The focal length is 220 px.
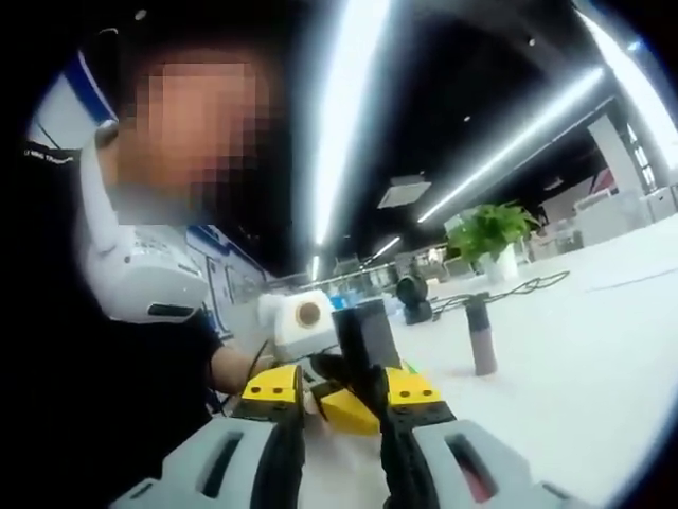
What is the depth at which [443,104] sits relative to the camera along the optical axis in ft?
7.156

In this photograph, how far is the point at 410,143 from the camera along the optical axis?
3.003 meters

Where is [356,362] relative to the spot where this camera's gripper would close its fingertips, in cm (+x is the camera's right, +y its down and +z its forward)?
(-0.8, 0.6, 0.1)

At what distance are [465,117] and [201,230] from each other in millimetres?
4395

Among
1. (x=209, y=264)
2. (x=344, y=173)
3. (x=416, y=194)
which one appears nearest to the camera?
(x=209, y=264)

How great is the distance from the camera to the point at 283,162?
289.3 cm

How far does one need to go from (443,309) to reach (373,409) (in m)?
0.588

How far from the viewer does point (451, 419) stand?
5.9 centimetres

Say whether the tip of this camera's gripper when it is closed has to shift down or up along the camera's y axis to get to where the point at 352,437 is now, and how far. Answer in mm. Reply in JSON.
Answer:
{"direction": "down", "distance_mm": 107}

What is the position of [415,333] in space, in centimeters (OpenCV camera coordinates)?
(15.4, 16.7, 49.7)

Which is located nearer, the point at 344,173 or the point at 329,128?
the point at 329,128

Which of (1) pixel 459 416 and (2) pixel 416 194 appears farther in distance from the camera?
(2) pixel 416 194

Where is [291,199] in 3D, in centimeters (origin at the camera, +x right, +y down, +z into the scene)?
(-106.1, -113.7, 388.2)

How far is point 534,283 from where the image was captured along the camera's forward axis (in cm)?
47.4

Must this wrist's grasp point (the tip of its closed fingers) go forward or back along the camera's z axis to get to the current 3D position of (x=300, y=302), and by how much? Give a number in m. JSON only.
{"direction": "forward", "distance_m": 0.096}

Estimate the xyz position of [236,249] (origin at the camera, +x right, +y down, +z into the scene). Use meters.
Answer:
(-2.519, -0.284, 4.539)

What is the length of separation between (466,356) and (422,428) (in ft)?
0.863

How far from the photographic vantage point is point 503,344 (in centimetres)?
24.8

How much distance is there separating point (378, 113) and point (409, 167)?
4.832 ft

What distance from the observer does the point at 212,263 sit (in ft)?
10.436

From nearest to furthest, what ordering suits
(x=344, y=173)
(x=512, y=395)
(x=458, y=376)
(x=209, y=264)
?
(x=512, y=395), (x=458, y=376), (x=209, y=264), (x=344, y=173)

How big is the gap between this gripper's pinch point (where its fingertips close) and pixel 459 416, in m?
0.115

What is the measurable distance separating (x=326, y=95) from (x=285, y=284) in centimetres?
499.4

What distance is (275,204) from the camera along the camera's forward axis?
3.894 metres

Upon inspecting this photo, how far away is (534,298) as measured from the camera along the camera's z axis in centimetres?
36.7

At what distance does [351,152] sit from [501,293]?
10.033ft

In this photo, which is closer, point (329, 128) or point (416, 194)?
point (329, 128)
